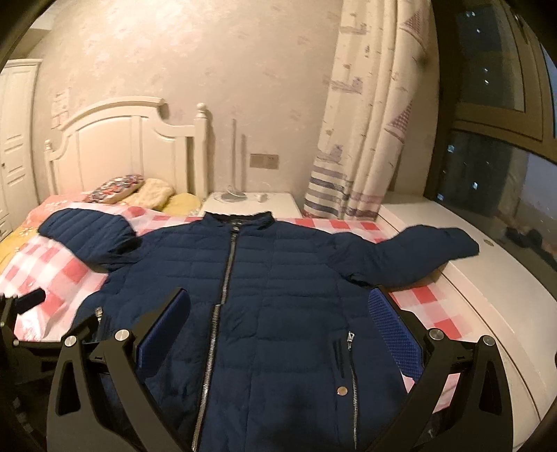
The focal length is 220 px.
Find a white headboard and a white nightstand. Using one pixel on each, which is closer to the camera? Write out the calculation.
White headboard: at (117, 137), depth ≈ 100.3 cm
White nightstand: at (283, 206), depth ≈ 118.0 cm
Compare the depths: 100.3 < 118.0
Answer: white headboard
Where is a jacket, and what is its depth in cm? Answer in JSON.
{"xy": [300, 371], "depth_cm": 22.6}
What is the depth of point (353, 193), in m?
0.714
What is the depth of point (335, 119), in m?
0.927
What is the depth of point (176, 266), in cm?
40.6
